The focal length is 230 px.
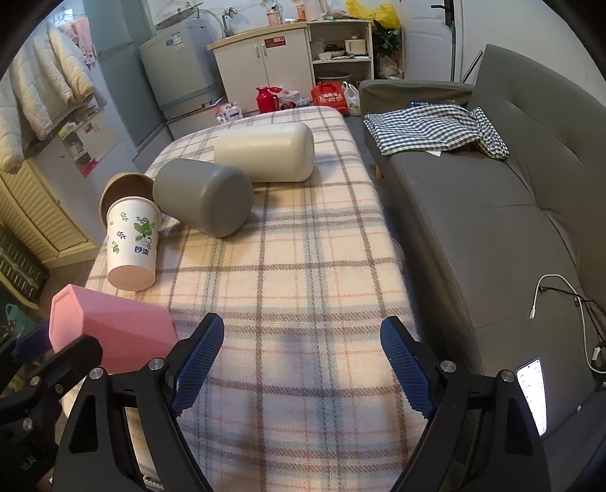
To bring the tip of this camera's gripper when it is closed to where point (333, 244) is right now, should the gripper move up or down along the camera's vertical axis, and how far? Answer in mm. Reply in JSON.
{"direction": "up", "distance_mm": 45}

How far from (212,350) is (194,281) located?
0.124m

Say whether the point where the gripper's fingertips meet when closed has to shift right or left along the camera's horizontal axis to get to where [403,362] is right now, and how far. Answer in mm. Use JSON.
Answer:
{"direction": "right", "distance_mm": 41}

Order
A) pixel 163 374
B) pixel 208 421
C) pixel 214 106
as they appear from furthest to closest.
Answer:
pixel 214 106, pixel 208 421, pixel 163 374

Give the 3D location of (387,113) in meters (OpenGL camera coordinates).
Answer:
(0.328, 0.552, -0.752)

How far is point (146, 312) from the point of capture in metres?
0.148

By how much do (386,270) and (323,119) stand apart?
0.317 meters

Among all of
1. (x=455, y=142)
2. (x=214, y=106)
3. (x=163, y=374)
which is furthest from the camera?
(x=214, y=106)

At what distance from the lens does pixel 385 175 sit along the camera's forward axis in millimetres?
703

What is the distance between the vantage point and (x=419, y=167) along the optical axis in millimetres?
571

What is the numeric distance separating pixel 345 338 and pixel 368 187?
16.3 cm

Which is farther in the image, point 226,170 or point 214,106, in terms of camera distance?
point 214,106

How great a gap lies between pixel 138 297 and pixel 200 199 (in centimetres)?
13.0

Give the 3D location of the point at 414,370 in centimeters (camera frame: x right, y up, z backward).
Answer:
(4.2, -4.4, -7.3)

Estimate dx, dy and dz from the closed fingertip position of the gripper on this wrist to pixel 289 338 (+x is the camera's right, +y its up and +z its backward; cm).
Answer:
(-1.1, -2.4, -3.2)

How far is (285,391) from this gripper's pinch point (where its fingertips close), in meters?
0.059

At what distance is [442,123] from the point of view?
623mm

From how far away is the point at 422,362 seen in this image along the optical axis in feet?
0.240

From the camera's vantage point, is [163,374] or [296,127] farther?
[296,127]

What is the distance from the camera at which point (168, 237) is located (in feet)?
0.803

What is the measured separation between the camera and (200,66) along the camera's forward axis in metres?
1.184

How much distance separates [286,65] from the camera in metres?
1.310

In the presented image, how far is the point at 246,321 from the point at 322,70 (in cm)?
201.9

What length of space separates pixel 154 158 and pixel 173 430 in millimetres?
1953

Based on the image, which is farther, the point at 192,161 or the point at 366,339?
the point at 192,161

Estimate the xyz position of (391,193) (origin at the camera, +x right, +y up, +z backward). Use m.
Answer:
(0.271, 0.188, -0.667)

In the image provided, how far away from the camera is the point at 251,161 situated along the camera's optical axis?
0.228 metres
